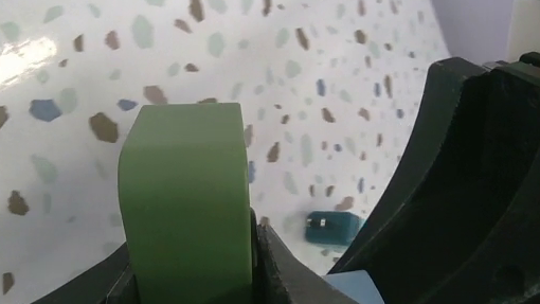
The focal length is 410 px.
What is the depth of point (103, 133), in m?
0.229
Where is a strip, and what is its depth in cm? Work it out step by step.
Location: (187, 212)
Endpoints: (131, 263), (252, 256)
Span in the image = √((252 − 131)² + (263 − 256)²) = 121 px
True span ≈ 2.8 cm
Distance = focal length × true span / span in the image = 410 × 2.8 / 121 = 9.5 cm
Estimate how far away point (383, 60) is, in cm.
44.9
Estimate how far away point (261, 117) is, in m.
0.314
